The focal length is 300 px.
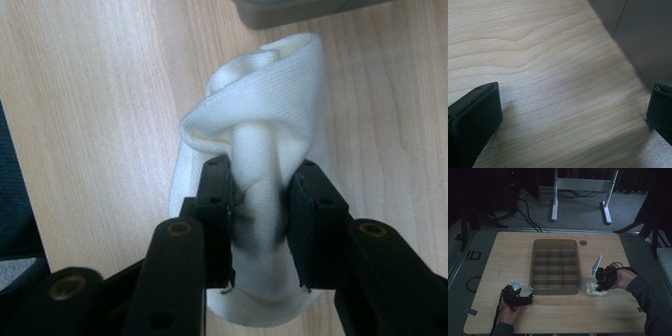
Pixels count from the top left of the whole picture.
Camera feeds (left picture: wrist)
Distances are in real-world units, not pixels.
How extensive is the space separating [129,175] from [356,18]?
0.175 m

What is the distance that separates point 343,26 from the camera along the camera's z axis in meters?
0.184

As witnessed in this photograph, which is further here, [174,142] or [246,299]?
[174,142]

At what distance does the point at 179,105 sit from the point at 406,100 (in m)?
0.143

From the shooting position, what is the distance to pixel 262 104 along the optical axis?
9.3cm

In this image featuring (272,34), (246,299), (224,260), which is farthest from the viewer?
(272,34)

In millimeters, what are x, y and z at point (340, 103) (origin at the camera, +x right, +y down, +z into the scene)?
(74, -41, 191)

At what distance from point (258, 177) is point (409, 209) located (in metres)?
0.155

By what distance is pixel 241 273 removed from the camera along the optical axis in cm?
9.9

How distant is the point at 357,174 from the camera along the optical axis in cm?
19.7

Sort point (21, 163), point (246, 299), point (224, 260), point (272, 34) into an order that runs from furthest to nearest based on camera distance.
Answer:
point (21, 163) > point (272, 34) > point (246, 299) > point (224, 260)

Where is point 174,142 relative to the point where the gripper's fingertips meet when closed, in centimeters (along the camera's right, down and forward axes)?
(-4.3, -2.6, 8.9)

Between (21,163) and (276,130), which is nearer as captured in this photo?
(276,130)

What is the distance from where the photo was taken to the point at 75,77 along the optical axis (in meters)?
0.198

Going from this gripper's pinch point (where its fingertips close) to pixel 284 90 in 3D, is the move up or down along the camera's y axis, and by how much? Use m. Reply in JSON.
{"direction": "up", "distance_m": 0.032}

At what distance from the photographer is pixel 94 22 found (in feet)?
0.630

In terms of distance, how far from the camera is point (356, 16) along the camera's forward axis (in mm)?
183

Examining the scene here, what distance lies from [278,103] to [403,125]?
13.8 centimetres

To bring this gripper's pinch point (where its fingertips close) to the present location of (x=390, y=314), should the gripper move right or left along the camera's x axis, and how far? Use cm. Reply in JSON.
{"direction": "right", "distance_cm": 1.8}

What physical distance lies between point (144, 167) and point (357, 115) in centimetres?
14.2

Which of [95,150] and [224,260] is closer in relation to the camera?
[224,260]

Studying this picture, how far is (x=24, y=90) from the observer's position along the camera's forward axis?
0.201m

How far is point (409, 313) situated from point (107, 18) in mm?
212

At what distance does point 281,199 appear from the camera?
96 mm

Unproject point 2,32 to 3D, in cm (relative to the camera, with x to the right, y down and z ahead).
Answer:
(-14.3, -8.7, 19.6)

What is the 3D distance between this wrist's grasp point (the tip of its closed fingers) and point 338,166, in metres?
0.106

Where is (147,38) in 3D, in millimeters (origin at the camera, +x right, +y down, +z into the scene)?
(-48, -82, 192)
